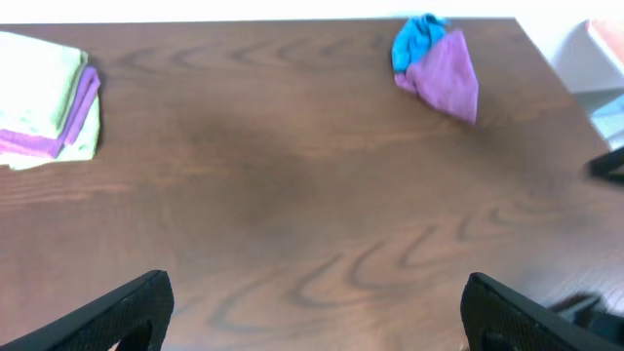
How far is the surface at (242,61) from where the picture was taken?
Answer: About 63.0 cm from the camera.
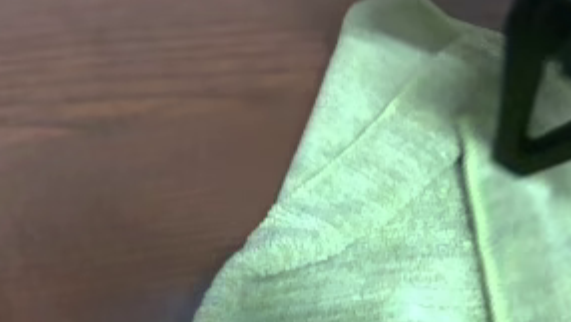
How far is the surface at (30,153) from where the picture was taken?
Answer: About 29.2 cm from the camera.
